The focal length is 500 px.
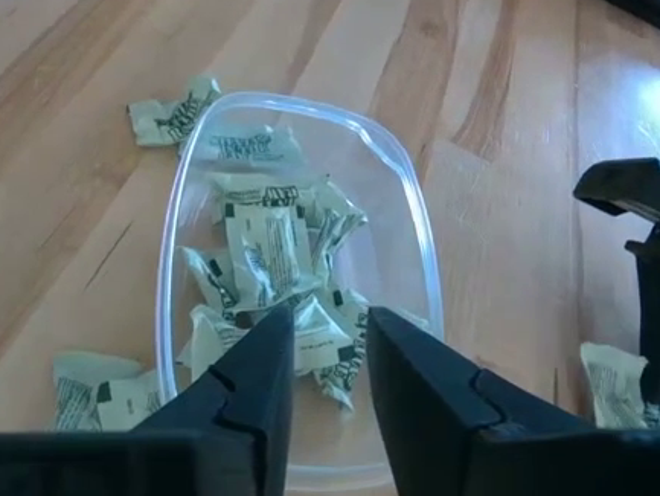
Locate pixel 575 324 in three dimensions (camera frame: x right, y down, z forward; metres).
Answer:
(0.129, 0.040, 0.270)

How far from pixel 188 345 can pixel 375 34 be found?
25.0 centimetres

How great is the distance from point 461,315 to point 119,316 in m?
0.157

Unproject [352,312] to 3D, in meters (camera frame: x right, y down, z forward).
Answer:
(0.009, 0.027, 0.210)

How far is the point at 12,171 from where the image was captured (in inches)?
7.82

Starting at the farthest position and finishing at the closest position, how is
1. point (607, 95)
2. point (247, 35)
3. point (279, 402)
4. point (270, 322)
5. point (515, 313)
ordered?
1. point (607, 95)
2. point (247, 35)
3. point (515, 313)
4. point (270, 322)
5. point (279, 402)

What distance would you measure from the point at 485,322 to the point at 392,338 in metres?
0.172

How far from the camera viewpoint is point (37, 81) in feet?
0.732

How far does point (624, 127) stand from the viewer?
0.383 meters

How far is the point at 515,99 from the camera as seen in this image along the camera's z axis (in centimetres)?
35.3

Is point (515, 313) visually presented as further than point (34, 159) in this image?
Yes

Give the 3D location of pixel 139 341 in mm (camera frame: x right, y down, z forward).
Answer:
(-73, 36, 185)

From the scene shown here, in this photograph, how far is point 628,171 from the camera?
22.0 cm

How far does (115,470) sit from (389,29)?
353 mm

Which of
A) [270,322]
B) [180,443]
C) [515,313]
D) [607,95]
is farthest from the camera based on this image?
[607,95]

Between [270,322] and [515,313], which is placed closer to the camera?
[270,322]

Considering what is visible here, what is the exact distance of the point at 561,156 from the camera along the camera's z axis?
1.111 ft

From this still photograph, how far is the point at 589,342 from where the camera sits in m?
0.267

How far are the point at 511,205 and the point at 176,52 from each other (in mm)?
208

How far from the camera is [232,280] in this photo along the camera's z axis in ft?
0.641

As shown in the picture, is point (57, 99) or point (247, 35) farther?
point (247, 35)

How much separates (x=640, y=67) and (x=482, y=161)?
240mm

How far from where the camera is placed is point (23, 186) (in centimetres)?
19.7
